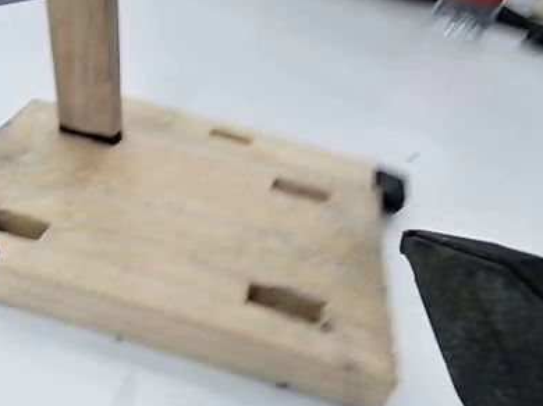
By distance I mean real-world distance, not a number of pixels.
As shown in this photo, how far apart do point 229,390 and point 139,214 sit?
0.088 m

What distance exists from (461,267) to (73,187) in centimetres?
17.6

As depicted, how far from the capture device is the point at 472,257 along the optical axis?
0.076 metres

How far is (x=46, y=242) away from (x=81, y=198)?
0.032 m

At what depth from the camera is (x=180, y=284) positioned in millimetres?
166

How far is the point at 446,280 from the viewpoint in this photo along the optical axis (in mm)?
83

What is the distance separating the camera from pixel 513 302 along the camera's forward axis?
0.220 feet

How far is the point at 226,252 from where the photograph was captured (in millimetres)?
185

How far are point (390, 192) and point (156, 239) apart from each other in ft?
0.500

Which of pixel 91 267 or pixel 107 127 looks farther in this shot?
pixel 107 127

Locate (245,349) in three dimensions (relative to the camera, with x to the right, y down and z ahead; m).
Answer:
(-0.010, 0.057, 0.159)

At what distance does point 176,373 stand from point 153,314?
0.094 ft

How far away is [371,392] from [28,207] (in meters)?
0.164

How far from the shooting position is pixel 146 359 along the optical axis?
0.166m

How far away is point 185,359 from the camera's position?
0.167 meters

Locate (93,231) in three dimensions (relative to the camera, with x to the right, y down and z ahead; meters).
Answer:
(-0.078, 0.012, 0.177)

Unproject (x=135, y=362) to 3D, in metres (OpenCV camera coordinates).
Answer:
(-0.056, 0.065, 0.164)

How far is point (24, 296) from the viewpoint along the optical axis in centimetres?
16.0

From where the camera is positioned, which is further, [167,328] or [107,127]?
[107,127]

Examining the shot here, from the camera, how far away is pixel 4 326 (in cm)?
16.1

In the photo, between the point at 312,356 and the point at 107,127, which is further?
the point at 107,127
